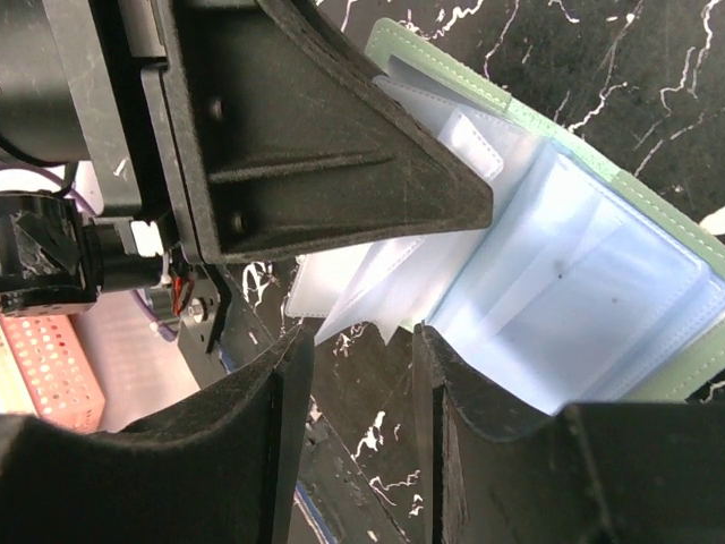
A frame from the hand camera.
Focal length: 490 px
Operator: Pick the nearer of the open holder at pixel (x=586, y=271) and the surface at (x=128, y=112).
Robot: surface at (x=128, y=112)
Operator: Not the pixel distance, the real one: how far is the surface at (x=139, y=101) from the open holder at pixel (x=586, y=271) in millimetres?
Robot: 136
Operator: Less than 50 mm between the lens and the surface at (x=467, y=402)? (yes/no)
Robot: no
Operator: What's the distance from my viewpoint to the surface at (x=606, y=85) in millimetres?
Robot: 148
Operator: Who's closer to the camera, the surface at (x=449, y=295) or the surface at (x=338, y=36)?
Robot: surface at (x=338, y=36)
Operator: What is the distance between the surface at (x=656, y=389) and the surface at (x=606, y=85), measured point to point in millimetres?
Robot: 95
